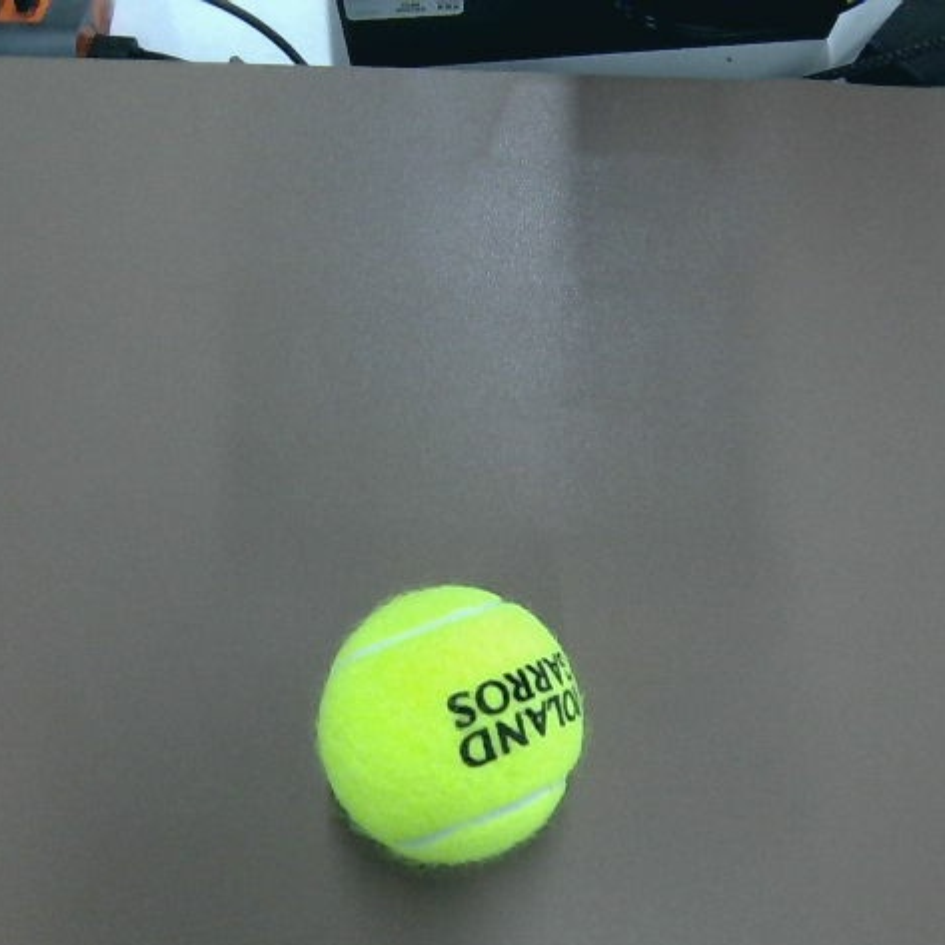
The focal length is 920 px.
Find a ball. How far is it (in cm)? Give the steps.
Position in the image: (448, 728)
Endpoints: (396, 853), (501, 600)
Apparent span = √((501 − 396)² + (853 − 600)²) = 274 px
Real span ≈ 6.7 cm
Depth = focal length × real span / apparent span = 920 × 6.7 / 274 = 22.5 cm
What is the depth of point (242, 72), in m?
0.315
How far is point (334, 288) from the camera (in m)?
0.301
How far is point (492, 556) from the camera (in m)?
0.286
